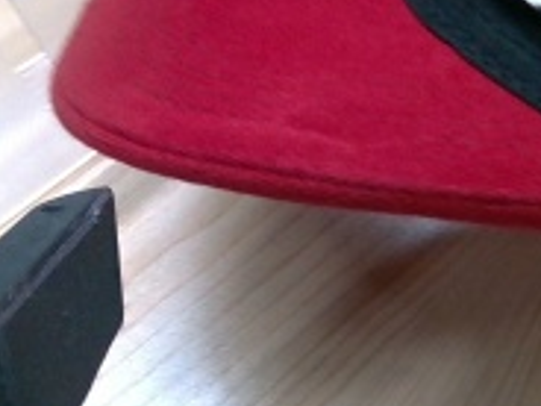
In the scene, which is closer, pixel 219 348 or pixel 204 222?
pixel 219 348

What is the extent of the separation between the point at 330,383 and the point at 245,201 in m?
0.066

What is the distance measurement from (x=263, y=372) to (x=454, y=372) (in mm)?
50

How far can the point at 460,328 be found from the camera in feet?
0.550

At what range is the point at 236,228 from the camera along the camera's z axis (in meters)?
0.197

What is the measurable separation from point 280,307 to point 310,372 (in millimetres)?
21

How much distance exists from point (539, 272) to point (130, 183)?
0.427 ft

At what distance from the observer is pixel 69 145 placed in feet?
0.694

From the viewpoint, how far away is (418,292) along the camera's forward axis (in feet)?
0.575

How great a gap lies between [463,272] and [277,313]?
53 mm

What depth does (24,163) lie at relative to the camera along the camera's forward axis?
0.202 meters

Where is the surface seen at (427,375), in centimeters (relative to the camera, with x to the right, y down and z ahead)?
(4.0, 4.4, 16.2)

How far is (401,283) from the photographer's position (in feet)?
0.583

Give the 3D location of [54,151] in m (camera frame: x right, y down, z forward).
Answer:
(-0.070, -0.017, 0.208)

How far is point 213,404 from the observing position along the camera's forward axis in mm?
165

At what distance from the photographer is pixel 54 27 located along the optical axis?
0.605 feet

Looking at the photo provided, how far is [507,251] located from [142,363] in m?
0.107

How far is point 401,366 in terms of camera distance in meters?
0.164

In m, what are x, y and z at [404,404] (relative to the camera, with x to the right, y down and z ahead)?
(0.034, 0.050, 0.158)
